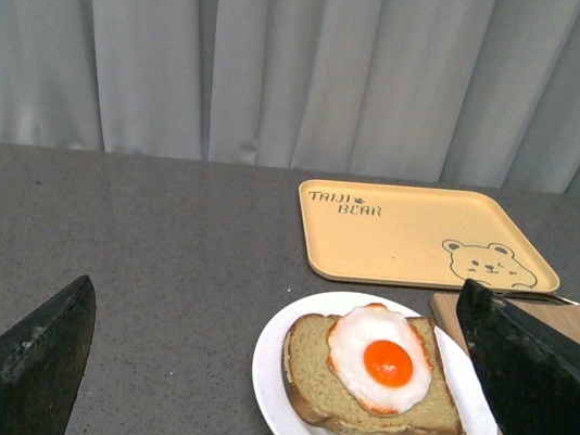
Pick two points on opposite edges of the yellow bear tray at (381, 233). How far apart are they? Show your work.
Physical size ≈ 31.4 cm
Edges: (304, 228), (532, 245)
Size in the image = √((532 − 304)² + (245 − 228)²) = 229 px
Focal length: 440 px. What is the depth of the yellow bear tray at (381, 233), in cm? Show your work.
Depth = focal length × physical size ÷ size in the image = 440 × 31.4 ÷ 229 = 60.3 cm
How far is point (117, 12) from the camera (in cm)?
62.9
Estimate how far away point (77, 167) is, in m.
0.722
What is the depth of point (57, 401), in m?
0.081
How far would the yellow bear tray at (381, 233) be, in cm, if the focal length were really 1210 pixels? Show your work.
Depth = focal length × physical size ÷ size in the image = 1210 × 31.4 ÷ 229 = 165.9 cm
